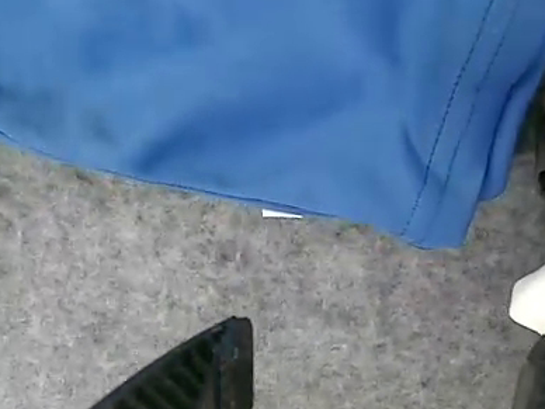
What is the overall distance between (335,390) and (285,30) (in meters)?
0.142

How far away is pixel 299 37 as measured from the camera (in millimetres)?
206

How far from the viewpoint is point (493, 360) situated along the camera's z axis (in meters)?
0.251

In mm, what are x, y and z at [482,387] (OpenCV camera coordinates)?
(86, 75, 255)

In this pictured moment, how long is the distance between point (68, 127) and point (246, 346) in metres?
0.119

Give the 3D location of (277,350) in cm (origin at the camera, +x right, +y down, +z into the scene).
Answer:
(0.2, 5.8, 25.1)

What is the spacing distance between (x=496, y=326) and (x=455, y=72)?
0.108m

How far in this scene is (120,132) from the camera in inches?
8.22

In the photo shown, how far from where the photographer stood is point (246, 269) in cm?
24.2

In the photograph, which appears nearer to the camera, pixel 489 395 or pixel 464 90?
pixel 464 90

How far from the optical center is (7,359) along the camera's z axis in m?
0.253

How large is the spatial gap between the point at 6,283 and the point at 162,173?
83 mm

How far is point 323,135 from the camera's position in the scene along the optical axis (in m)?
0.211

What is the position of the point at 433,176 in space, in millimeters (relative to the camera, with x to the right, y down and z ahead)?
(52, -9, 204)

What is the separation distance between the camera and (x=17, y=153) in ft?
0.756

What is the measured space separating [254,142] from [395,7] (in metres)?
0.061

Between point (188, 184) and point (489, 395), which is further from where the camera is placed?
point (489, 395)

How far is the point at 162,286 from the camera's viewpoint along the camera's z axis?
0.800ft

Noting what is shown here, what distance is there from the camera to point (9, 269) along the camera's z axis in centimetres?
24.2

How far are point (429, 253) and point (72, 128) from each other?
135 mm
